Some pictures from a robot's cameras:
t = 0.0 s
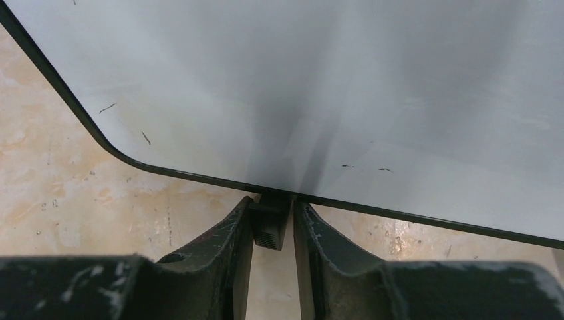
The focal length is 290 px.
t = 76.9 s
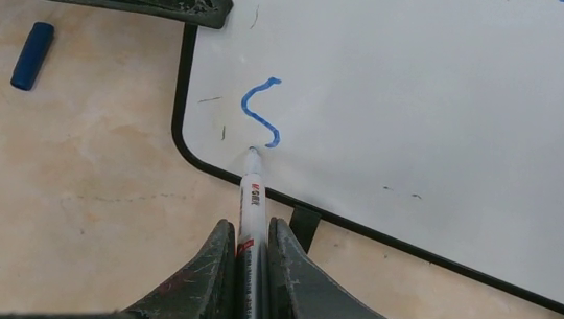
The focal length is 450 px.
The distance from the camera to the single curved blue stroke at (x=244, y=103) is 21 cm.
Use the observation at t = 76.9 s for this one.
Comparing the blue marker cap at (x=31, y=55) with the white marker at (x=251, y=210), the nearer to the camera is the white marker.
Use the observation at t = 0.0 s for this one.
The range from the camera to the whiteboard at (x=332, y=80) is 8 cm.
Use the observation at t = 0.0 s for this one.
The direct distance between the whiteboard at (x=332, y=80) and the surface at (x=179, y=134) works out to 6 cm.
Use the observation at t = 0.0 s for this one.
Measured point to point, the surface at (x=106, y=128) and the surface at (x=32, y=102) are 10 cm apart.
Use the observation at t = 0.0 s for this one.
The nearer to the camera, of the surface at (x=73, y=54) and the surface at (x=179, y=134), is the surface at (x=73, y=54).
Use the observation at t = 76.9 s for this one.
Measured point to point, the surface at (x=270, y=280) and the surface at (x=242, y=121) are 12 cm apart.
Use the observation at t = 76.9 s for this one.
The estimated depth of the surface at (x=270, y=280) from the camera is 11 cm.
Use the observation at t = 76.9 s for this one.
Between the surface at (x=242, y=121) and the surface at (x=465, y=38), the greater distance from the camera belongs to the surface at (x=242, y=121).
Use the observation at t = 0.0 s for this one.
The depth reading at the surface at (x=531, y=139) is 9 cm.
